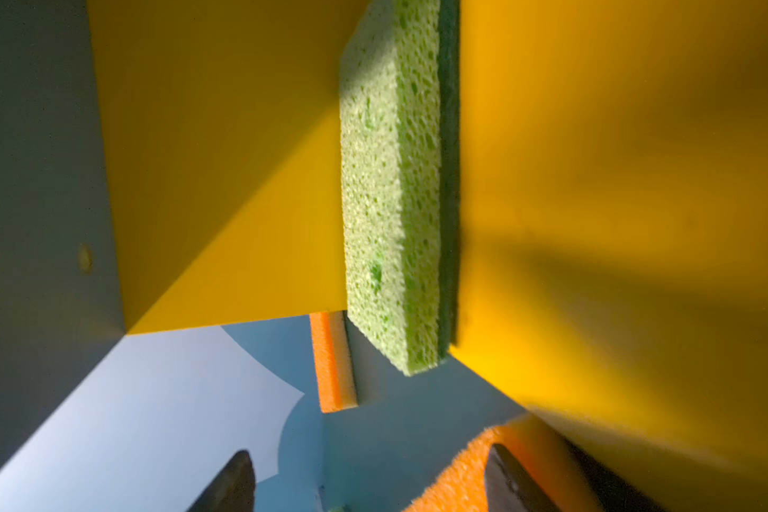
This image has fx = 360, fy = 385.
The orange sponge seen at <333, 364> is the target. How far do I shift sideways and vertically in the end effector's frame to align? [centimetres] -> Left by 2.2 cm, down by 12.5 cm
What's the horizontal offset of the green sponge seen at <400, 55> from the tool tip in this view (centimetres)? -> Right by 1.3 cm
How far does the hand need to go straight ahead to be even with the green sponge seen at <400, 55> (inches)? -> Around 2.1 in
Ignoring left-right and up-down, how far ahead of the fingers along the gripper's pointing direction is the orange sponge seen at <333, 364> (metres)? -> Around 0.181 m
